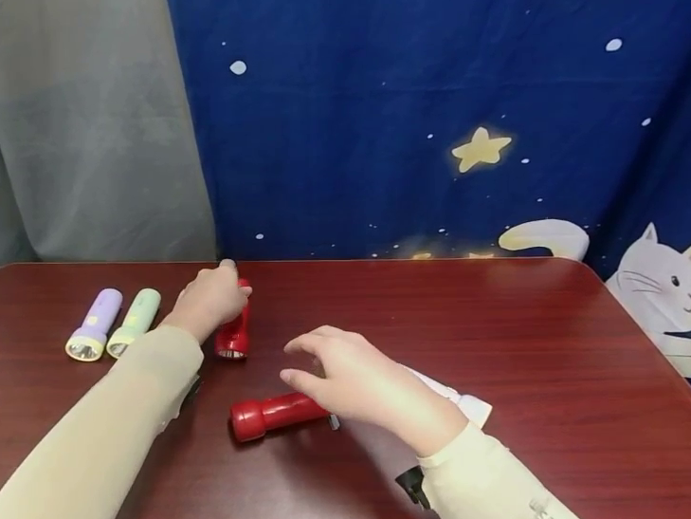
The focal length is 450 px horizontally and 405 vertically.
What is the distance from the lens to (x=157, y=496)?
0.425m

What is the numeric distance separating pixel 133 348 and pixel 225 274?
0.533 ft

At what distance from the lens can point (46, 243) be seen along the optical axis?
0.687 metres

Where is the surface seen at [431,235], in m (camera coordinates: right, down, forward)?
(0.135, -0.042, 0.749)

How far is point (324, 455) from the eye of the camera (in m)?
0.487

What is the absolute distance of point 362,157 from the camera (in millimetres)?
622

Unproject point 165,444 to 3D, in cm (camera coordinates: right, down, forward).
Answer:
(-20.0, 22.8, 46.9)

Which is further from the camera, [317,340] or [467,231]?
[467,231]

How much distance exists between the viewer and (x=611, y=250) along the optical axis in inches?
32.01

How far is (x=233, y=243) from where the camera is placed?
69.9cm

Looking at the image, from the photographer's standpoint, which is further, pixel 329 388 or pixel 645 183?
pixel 645 183

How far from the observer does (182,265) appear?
70.3 cm

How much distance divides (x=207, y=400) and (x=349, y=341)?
0.764 feet

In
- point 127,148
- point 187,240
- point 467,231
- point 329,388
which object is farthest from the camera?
point 467,231

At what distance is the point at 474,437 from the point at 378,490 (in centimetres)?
18.0

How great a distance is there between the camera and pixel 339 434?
0.507m

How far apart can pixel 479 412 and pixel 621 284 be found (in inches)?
14.17

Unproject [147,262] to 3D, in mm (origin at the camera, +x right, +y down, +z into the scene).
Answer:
(-331, 5, 713)

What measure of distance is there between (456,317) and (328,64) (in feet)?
1.374

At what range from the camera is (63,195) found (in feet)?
2.052

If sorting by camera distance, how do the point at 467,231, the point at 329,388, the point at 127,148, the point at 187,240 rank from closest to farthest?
the point at 329,388 → the point at 127,148 → the point at 187,240 → the point at 467,231

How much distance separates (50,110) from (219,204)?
0.822ft

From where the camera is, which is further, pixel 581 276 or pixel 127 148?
pixel 581 276
